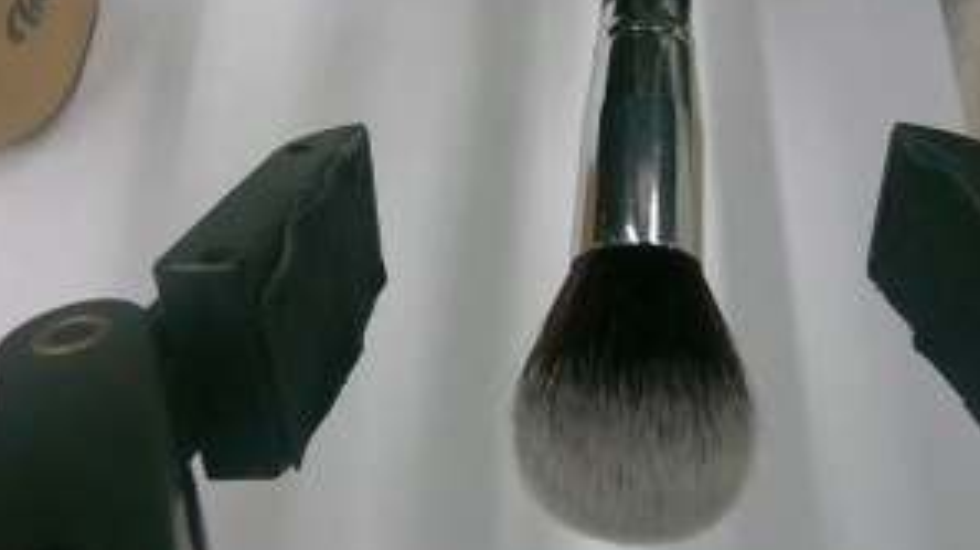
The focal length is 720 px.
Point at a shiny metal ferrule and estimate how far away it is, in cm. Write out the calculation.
Pixel: (640, 150)
Edge pixels: (587, 122), (696, 122)
Apparent size = 696 - 587 = 109 px
Physical size ≈ 1.7 cm
Depth = focal length · physical size / apparent size = 720 · 1.7 / 109 = 11.2 cm
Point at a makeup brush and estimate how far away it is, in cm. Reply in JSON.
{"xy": [630, 405], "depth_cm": 8.5}
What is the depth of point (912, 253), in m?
0.097
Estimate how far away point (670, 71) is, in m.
0.113
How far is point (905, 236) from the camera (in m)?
0.098
